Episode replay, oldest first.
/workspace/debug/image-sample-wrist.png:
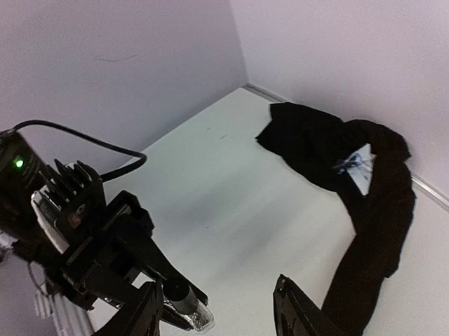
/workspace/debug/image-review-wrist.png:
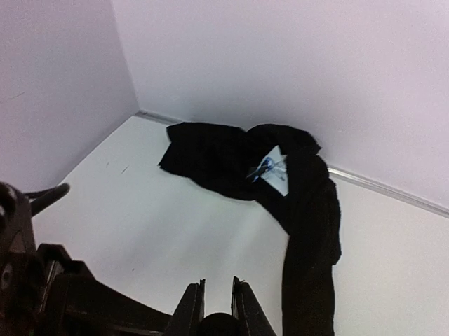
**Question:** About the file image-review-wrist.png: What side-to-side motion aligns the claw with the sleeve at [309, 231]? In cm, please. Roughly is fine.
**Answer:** It's 14 cm to the right.

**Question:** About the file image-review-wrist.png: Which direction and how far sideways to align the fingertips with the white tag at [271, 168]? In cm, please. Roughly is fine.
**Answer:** About 10 cm to the right, I think.

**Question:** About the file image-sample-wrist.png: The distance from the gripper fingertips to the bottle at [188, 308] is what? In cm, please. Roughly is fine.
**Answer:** My estimate: 5 cm.

